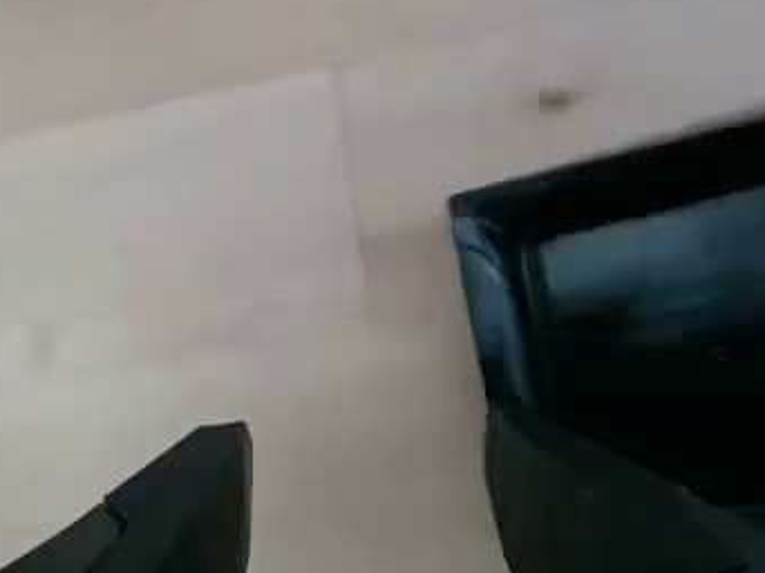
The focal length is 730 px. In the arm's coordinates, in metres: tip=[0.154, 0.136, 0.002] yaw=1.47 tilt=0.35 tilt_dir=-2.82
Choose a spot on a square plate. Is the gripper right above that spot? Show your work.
Square plate: at (737, 298)
Going straight down, the gripper lands at: (368, 411)
Offset right in the image ~ 0.058 m
Offset up in the image ~ 0.019 m
Image right, in the arm's axes = (cos(yaw), sin(yaw)) = (cos(1.47), sin(1.47)) = (0.101, 0.995)
Image up, in the arm's axes = (-sin(yaw), cos(yaw)) = (-0.995, 0.101)
Move = offset right * image right + offset up * image up = 0.058 * (0.101, 0.995) + 0.019 * (-0.995, 0.101) = (-0.013, 0.060) m
New position = tip + move = (0.154, 0.136) + (-0.013, 0.060) = (0.141, 0.196) m
Length of the move = sqrt((-0.013)**2 + 0.060**2) = 0.061 m
Lined up (within 0.02 m)? 0.061 >= 0.02, so no
